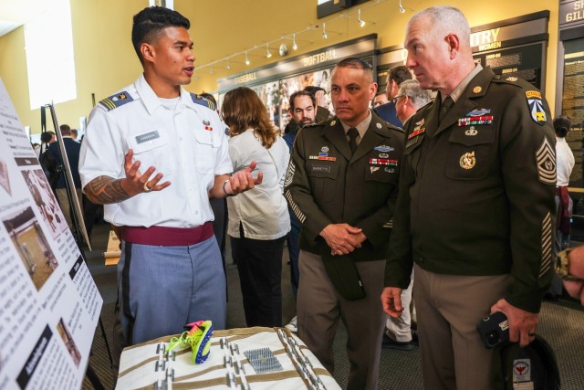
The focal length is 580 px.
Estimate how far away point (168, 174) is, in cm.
204.1
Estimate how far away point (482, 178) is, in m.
1.789
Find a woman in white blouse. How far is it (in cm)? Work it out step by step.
Location: (256, 205)
Endpoints: (249, 89), (265, 324)
Apparent size = √((265 - 249)² + (324 - 89)²) = 236 px
Physical size ≈ 129.1 cm
Distance from the camera = focal length · physical size / apparent size = 580 · 129.1 / 236 = 317.3 cm
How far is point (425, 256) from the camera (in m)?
1.937
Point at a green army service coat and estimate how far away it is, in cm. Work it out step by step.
Location: (480, 189)
Endpoints: (467, 273), (491, 70)
Apparent size = √((491 - 467)² + (273 - 70)²) = 204 px
Physical size ≈ 62.9 cm
Distance from the camera = focal length · physical size / apparent size = 580 · 62.9 / 204 = 178.8 cm
